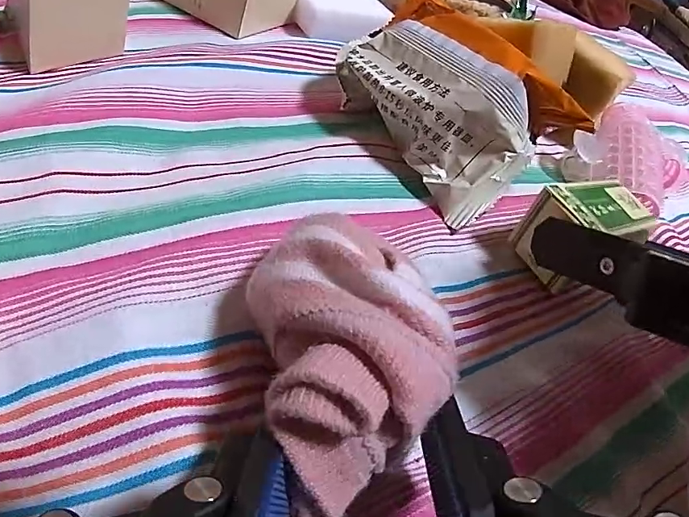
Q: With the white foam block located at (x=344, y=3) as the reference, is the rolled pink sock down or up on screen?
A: down
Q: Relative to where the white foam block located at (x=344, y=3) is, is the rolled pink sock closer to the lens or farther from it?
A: closer
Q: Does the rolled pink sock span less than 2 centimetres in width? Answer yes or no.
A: No.
